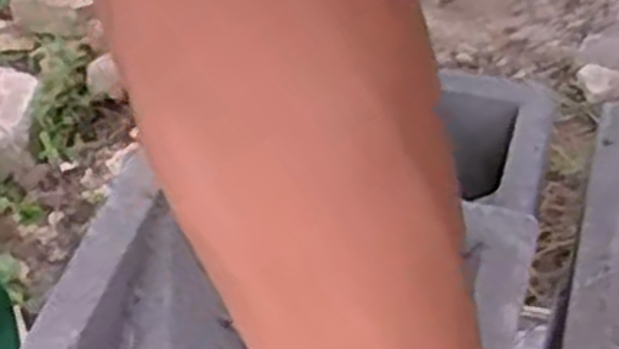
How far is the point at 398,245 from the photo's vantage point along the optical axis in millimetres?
232

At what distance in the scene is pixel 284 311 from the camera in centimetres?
25.0

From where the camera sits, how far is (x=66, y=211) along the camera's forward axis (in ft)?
4.003

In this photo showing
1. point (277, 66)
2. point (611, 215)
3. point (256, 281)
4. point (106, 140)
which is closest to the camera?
point (277, 66)

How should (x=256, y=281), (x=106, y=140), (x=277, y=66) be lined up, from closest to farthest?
(x=277, y=66)
(x=256, y=281)
(x=106, y=140)

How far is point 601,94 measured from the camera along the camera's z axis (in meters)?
1.409

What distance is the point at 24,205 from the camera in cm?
122.4

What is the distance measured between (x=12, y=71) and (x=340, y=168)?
1219 mm

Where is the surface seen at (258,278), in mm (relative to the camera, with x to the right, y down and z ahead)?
(-13, 27, 249)

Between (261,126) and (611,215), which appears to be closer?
(261,126)

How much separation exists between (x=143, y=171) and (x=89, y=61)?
0.985 m

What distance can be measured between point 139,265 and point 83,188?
81.2 centimetres

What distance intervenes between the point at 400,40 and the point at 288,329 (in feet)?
0.262

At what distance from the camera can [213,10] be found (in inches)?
8.57

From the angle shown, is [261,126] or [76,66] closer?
[261,126]

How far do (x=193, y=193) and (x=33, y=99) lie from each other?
1.103 metres

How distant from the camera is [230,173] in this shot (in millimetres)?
239

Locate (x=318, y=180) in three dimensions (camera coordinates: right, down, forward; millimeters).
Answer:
(2, 1, 226)

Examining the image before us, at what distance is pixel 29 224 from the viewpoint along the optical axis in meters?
1.205

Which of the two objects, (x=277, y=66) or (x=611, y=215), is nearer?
(x=277, y=66)

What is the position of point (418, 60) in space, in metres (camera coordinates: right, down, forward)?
(0.027, -0.028, 0.240)

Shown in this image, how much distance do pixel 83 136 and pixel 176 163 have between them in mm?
1089

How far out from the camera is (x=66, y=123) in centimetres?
132.2
